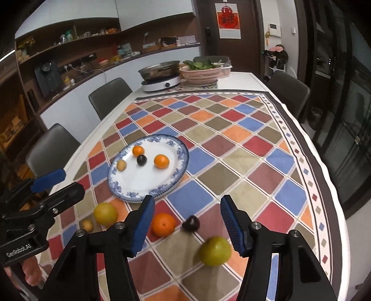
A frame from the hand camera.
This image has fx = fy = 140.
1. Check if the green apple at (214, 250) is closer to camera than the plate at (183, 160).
Yep
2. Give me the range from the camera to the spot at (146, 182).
~31.2 centimetres
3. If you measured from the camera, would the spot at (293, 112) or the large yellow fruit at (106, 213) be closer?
The large yellow fruit at (106, 213)
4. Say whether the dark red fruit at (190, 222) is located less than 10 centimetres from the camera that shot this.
Nope
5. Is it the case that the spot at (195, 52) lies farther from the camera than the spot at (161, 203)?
Yep
